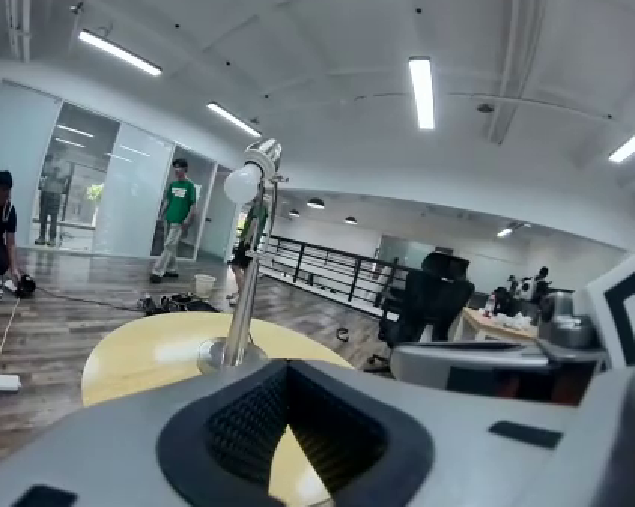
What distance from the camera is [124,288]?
2.161m

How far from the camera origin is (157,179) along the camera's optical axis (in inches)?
143.72

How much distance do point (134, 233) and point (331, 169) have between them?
4120 millimetres

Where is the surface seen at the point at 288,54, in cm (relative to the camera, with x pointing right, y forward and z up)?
(-36.4, 287.3, 313.8)

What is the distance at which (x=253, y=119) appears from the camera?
143.63 inches

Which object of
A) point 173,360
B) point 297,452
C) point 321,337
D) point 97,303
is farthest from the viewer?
point 321,337

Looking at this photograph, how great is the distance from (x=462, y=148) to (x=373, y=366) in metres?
3.803

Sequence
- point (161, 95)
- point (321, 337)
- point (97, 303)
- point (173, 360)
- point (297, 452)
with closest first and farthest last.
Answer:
point (297, 452) → point (173, 360) → point (97, 303) → point (321, 337) → point (161, 95)

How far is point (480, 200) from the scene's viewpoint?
344.4cm

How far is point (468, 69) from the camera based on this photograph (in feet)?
7.474

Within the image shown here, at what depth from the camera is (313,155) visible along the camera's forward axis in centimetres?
469.8

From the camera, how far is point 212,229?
5359 mm

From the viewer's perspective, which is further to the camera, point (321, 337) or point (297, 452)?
point (321, 337)

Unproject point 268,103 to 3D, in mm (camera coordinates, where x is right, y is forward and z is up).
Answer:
(-970, 4251, 3240)

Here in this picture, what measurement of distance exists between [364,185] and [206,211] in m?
3.493

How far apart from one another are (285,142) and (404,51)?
327.5cm

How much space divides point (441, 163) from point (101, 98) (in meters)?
6.034

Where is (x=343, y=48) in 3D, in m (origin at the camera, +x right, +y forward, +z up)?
(0.472, 2.602, 2.904)

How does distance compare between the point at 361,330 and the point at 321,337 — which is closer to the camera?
the point at 321,337

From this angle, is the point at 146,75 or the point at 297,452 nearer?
the point at 297,452

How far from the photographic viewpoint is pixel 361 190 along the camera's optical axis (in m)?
4.271

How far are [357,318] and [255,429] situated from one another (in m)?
3.914

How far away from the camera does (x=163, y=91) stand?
3.222m
